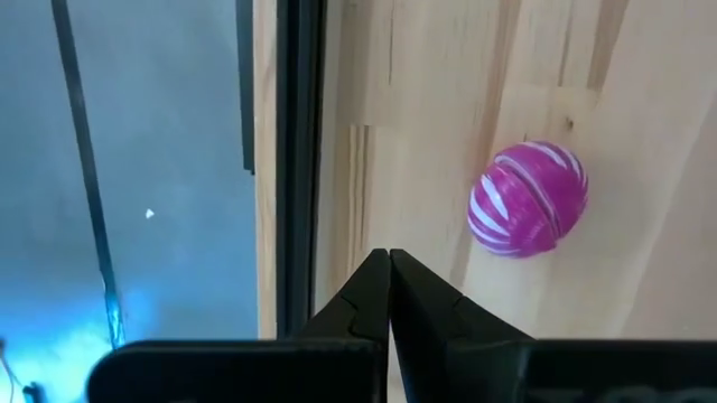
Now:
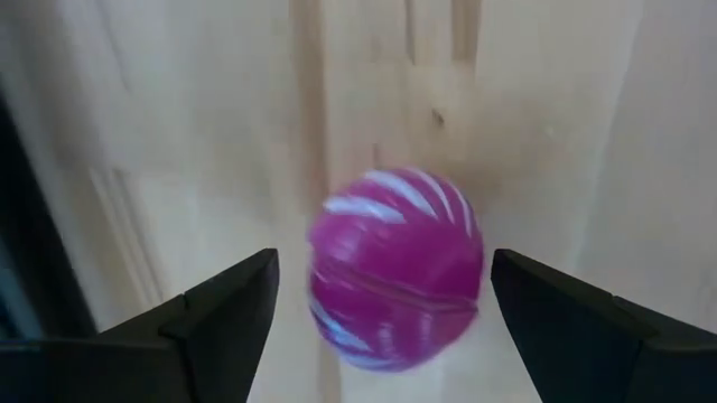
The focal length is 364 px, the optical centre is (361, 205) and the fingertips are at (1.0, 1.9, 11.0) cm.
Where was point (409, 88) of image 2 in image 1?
[554, 103]
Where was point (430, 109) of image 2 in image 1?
[565, 116]
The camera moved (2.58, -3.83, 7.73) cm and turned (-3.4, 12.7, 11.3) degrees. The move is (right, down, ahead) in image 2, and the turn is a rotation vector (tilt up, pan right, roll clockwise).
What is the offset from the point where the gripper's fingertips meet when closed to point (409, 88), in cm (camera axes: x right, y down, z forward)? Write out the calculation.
Same point in image 1: (554, 103)
Lens distortion: small
Without the rotation = (554, 103) rotated by (3.4, -12.7, -11.3) degrees = (440, 62)
Shift in x = 440 - 409 = 31 px
Pixels from centre = 440 - 361 = 79 px
Depth = (focal length × move right - pixels from centre × move ahead) / shift = (364 × 2.58 - 79 × 7.73) / 31 = (939.12 - 610.67) / 31 = 328.45 / 31 = 10.6 cm
Right of the camera = (x - centre x) × depth / focal length = (409 - 361) × 10.6 / 364 = 1.4 cm
Down from the camera = (y - centre y) × depth / focal length = (88 - 205) × 10.6 / 364 = -3.4 cm
Offset = (right, down, depth) - fingertips = (1.4, -3.4, 10.6) - (1.0, 1.9, 11.0) = (0.4, -5.3, -0.4) cm
If I closed now, would that point be between the fingertips? no
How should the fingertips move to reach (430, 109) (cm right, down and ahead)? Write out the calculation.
Same point in image 1: (565, 116)
Lens distortion: small
Without the rotation = (565, 116) rotated by (3.4, -12.7, -11.3) degrees = (451, 73)
Shift in y = 73 - 109 = -36 px
Pixels from centre = 73 - 205 = -132 px
Depth = (focal length × move down - pixels from centre × move ahead) / shift = (364 × (-3.83) - (-132) × 7.73) / (-36) = (-1394.12 - (-1020.36)) / (-36) = -373.76 / (-36) = 10.4 cm
Right of the camera = (x - centre x) × depth / focal length = (430 - 361) × 10.4 / 364 = 2.0 cm
Down from the camera = (y - centre y) × depth / focal length = (109 - 205) × 10.4 / 364 = -2.7 cm
Offset = (right, down, depth) - fingertips = (2.0, -2.7, 10.4) - (1.0, 1.9, 11.0) = (1.0, -4.6, -0.6) cm
If I closed now, would that point be between the fingertips? no
